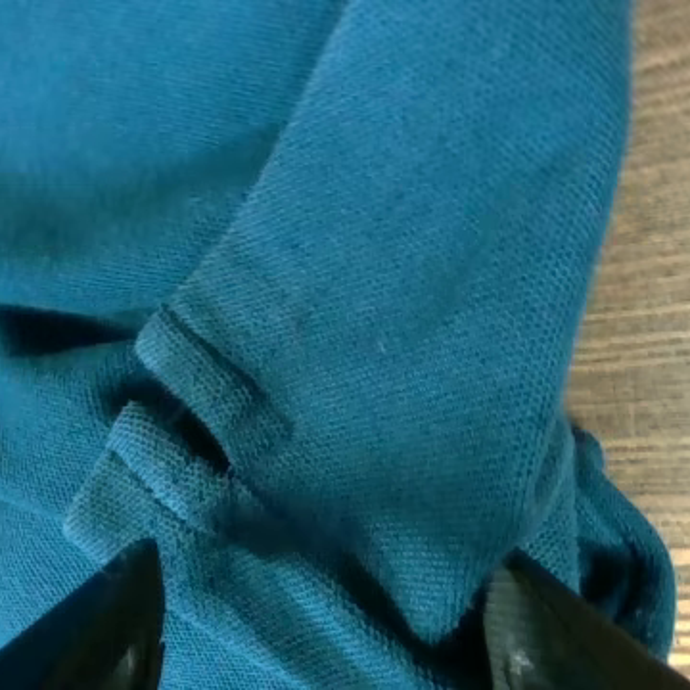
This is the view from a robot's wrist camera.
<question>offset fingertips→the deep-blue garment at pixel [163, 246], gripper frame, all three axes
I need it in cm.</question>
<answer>3.5 cm to the left, 3.7 cm up and 5.0 cm forward to reach the deep-blue garment.</answer>
